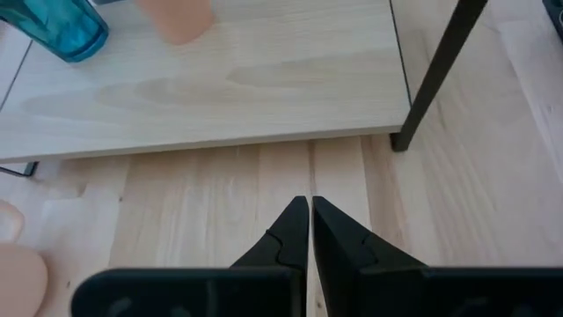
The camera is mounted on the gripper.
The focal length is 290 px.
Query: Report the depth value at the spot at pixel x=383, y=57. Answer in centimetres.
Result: 23.1 cm
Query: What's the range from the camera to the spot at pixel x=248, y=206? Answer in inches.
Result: 9.9 in
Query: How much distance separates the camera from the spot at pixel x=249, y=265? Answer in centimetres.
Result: 5.8 cm
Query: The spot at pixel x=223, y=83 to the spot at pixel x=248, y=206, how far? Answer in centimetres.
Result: 11.2 cm
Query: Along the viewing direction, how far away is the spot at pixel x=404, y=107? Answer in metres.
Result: 0.210 m
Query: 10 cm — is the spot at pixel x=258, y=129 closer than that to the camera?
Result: No
